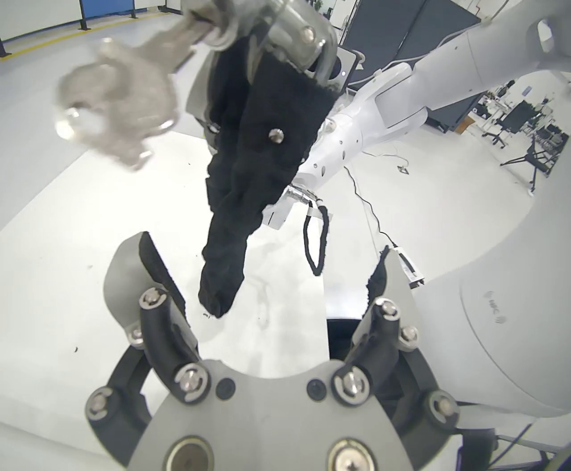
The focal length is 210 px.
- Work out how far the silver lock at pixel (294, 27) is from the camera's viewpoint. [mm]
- around 70 mm
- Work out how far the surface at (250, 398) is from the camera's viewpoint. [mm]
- around 55 mm
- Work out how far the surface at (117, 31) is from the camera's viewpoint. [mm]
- around 2801 mm
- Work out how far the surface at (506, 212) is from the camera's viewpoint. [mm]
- around 2408 mm
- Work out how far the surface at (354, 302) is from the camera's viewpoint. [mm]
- around 763 mm
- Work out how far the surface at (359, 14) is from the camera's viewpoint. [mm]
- around 2679 mm
